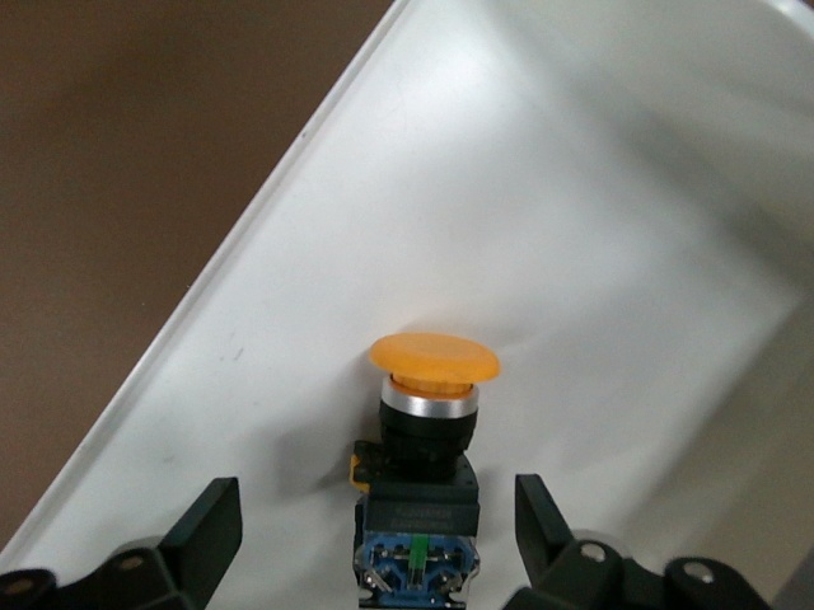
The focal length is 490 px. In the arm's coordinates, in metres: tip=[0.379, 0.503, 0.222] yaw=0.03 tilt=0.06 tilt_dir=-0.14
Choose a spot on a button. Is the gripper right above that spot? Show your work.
Button: pixel (425, 469)
Going straight down, the gripper lands at: (377, 486)
Offset right in the picture ≈ 0.013 m
Offset up in the picture ≈ 0.016 m
Picture right, in the arm's axes = (cos(yaw), sin(yaw)) = (cos(0.03), sin(0.03)) = (1.000, 0.030)
Picture up, in the arm's axes = (-sin(yaw), cos(yaw)) = (-0.030, 1.000)
Move = offset right × picture right + offset up × picture up = 0.013 × (1.000, 0.030) + 0.016 × (-0.030, 1.000) = (0.013, 0.016) m
New position = tip + move = (0.379, 0.503) + (0.013, 0.016) = (0.392, 0.519) m
Length of the move = √(0.013² + 0.016²) = 0.021 m
Lined up (within 0.02 m)? 0.021 ≥ 0.02, so no
